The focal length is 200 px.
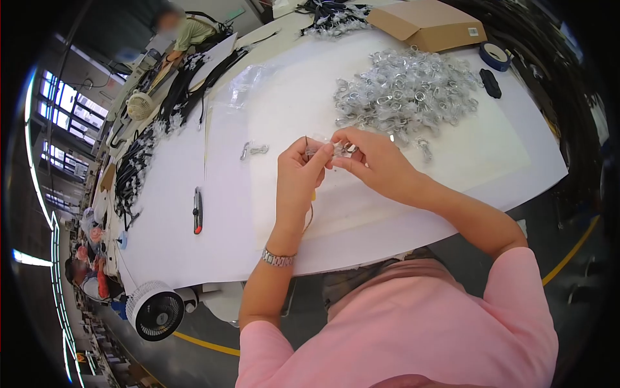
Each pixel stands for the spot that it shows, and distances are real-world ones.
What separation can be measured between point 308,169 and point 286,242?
0.419 feet

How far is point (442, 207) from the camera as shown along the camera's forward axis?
26.4cm

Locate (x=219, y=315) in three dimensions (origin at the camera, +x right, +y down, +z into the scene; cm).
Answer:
(-45.5, 58.1, 74.3)

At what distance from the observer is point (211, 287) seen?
78.9 cm

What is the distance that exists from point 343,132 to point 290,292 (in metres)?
1.08

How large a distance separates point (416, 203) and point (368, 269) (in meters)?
0.30

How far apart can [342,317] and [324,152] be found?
0.30 meters

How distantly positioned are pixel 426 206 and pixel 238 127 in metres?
0.56

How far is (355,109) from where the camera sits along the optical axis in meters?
0.42

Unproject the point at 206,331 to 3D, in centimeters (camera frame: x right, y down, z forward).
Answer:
(-94.2, 119.3, 123.3)

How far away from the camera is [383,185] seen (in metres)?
0.27

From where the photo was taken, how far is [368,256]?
34.9 cm

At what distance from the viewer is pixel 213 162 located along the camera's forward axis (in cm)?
57.6

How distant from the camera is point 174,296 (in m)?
0.44

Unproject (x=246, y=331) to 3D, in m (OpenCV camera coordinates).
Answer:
(-0.125, 0.255, 0.288)

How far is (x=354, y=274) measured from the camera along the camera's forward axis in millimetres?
497

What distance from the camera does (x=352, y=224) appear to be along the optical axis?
36.6 centimetres

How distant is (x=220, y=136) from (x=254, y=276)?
18.91 inches
